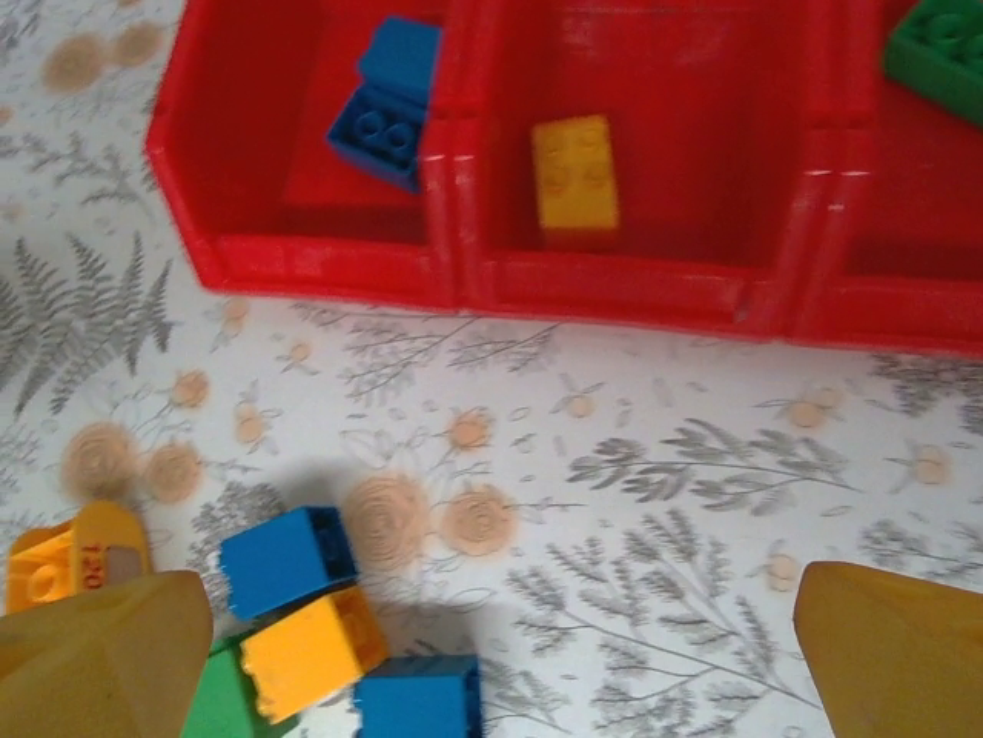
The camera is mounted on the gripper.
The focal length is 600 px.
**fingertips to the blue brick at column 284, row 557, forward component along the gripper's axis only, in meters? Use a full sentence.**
The forward offset of the blue brick at column 284, row 557 from the gripper's fingertips along the approach axis is 0.108 m.

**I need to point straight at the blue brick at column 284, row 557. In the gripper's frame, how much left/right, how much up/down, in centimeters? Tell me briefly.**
You'd move 8.1 cm left and 9.1 cm down.

